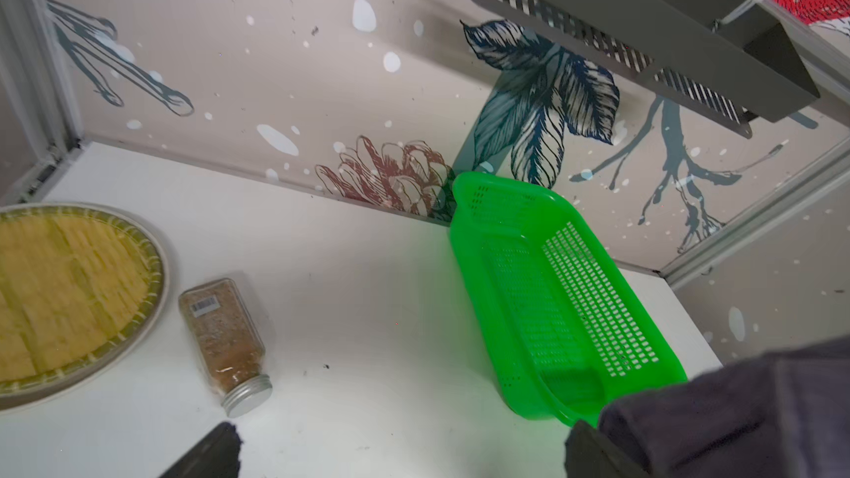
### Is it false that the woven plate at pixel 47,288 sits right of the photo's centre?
yes

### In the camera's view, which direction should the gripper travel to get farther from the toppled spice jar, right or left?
right

